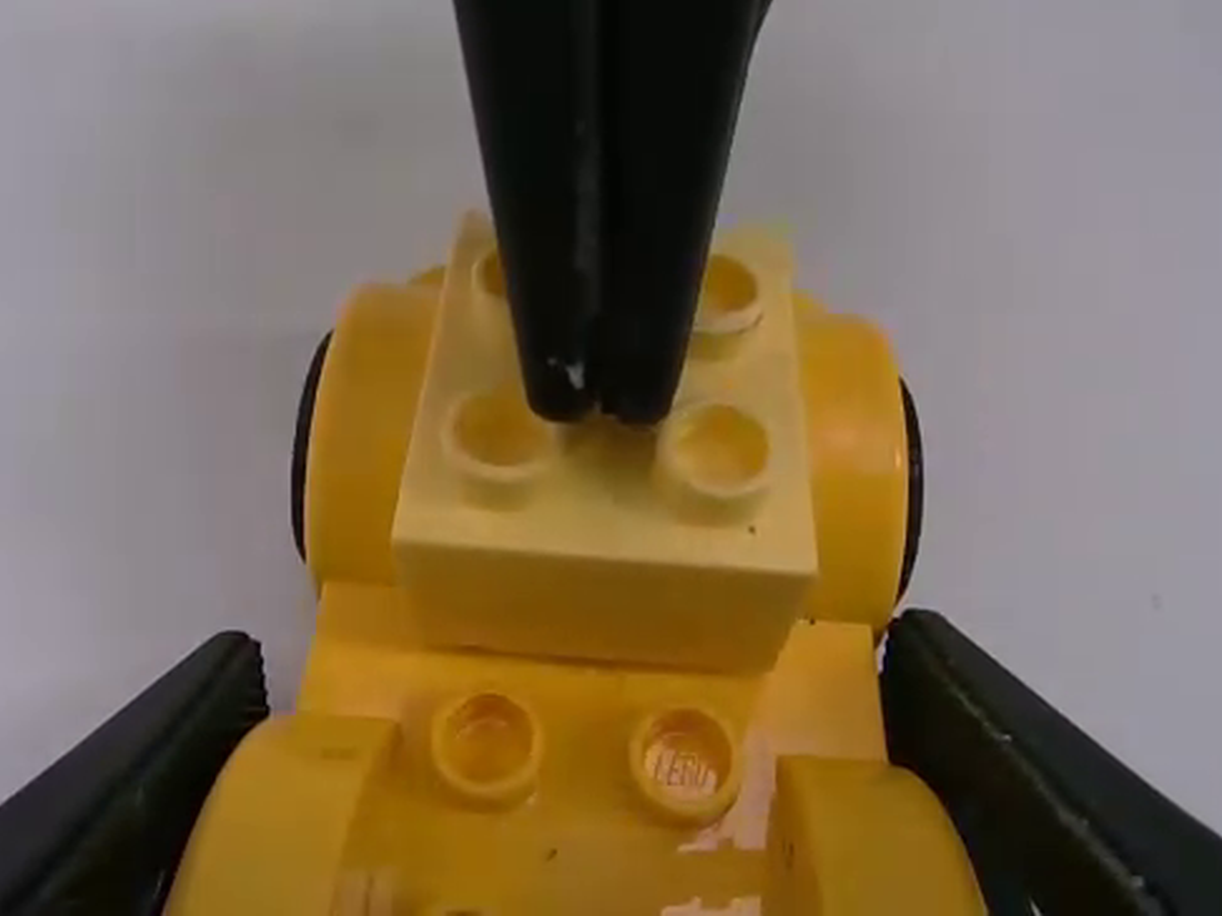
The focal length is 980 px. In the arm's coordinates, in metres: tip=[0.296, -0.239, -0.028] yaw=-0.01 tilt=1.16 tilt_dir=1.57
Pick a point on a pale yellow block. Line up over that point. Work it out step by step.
Pale yellow block: pixel (600, 553)
Where the gripper would land: (563, 678)
Gap right in the picture ≈ 0.004 m
Gap up in the picture ≈ 0.000 m
Picture right, in the arm's axes = (cos(yaw), sin(yaw)) = (cos(-0.01), sin(-0.01)) = (1.000, -0.010)
Picture up, in the arm's axes = (-sin(yaw), cos(yaw)) = (0.010, 1.000)
Move = gap right · picture right + gap up · picture up = 0.004 · (1.000, -0.010) + 0.000 · (0.010, 1.000) = (0.004, 0.000) m
New position = tip + move = (0.296, -0.239) + (0.004, 0.000) = (0.300, -0.239) m
Length of the move = √(0.004² + 0.000²) = 0.004 m
Lined up before the move (within 0.02 m)? 0.004 < 0.02, so yes
